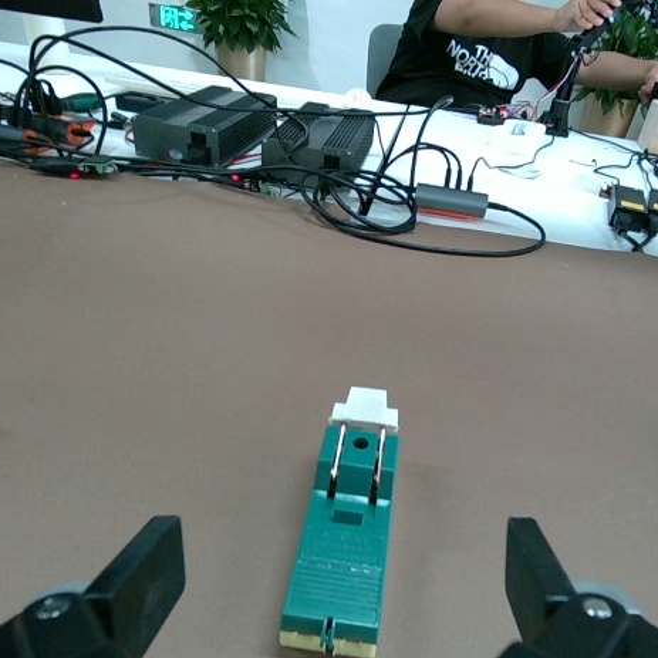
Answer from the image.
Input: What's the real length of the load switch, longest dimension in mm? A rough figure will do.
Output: 139 mm
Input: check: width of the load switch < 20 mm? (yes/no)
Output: no
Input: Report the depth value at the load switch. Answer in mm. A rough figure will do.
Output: 263 mm
